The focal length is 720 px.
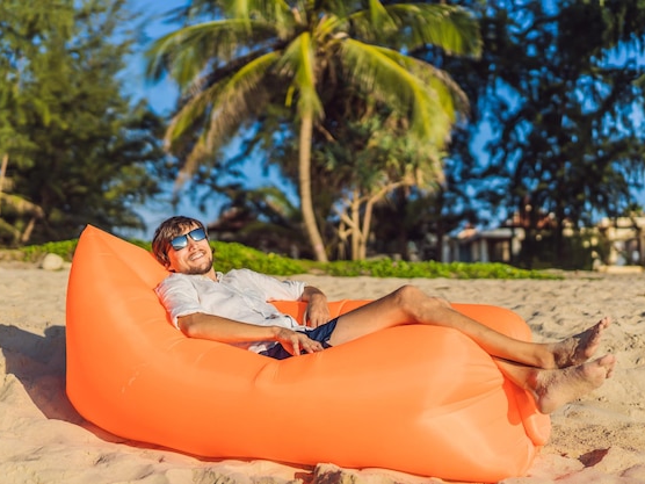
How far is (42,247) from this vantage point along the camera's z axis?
11.2 meters

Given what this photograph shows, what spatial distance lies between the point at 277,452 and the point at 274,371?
29cm

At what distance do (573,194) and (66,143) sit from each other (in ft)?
43.3

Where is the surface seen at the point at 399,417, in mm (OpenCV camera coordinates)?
(272, 618, 2535)

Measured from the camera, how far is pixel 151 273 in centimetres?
338

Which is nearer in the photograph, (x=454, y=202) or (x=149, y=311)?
(x=149, y=311)

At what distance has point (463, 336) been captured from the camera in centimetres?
267

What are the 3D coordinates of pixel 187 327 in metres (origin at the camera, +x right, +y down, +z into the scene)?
(-0.56, 0.36, 2.98)

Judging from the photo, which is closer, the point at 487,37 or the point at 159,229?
the point at 159,229

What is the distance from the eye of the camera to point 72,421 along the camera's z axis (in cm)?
323

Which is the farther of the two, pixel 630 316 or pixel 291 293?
pixel 630 316

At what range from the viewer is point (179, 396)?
2.77m

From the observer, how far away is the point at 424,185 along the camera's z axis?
15.0m

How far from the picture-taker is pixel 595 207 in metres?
17.7

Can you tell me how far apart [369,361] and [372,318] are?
273mm

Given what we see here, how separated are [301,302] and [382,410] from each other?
1.25 meters

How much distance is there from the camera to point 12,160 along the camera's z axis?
17279mm

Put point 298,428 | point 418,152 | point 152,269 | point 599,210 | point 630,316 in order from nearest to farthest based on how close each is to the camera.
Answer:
1. point 298,428
2. point 152,269
3. point 630,316
4. point 418,152
5. point 599,210

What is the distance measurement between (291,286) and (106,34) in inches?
763

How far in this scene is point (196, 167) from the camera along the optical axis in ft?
44.8

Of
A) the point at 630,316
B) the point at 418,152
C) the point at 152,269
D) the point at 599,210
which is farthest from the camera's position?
the point at 599,210

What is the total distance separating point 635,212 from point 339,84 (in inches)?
322

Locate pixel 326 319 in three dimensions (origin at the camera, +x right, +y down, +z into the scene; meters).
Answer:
(0.02, 0.38, 3.48)
